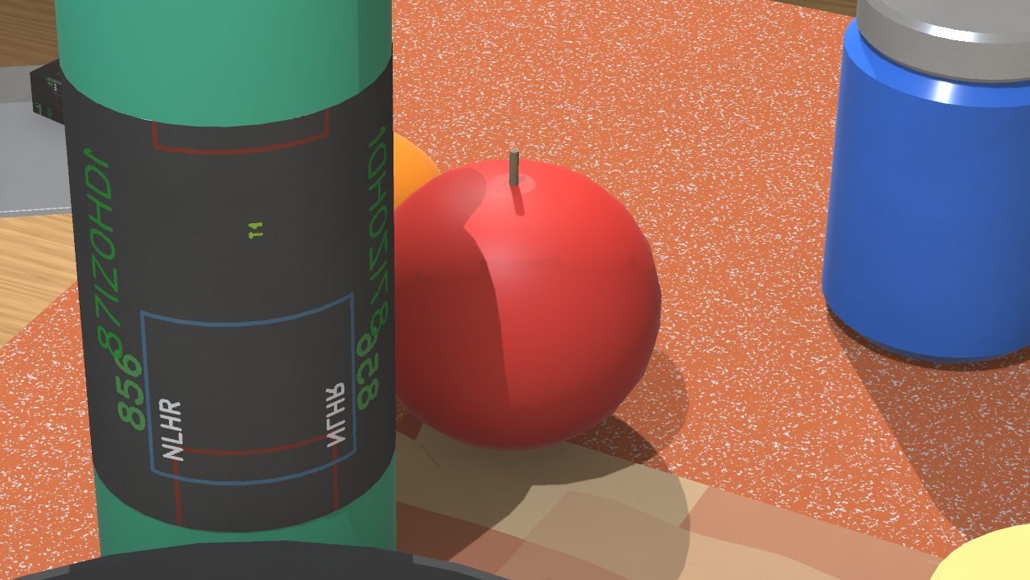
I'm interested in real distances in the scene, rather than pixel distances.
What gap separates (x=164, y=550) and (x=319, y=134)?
0.108 m

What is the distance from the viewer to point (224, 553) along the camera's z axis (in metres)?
0.620

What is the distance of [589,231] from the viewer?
699mm

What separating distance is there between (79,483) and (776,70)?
327mm

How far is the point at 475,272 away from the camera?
0.689m

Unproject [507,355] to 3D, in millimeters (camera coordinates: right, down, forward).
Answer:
(-2, 17, 689)

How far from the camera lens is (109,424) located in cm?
63.4

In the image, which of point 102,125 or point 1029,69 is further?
point 1029,69

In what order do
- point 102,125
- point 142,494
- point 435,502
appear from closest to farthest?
point 102,125 → point 142,494 → point 435,502

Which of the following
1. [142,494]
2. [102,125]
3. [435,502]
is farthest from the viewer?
[435,502]

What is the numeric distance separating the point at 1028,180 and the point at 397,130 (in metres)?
0.239

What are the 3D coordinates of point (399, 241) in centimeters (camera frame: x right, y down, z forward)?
(-3.1, -1.3, 70.6)

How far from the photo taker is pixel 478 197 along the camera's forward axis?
0.703 meters

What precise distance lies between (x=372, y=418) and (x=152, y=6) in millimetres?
127

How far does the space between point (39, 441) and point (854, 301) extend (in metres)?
0.238

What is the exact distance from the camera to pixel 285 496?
632 millimetres

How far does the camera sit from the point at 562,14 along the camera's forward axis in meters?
0.969

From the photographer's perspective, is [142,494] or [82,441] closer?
[142,494]

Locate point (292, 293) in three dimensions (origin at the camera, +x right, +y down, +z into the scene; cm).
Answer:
(-5.1, 0.1, 60.3)

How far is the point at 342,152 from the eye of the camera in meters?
0.593

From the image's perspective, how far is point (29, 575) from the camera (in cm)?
61.1

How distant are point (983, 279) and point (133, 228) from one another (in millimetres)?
271
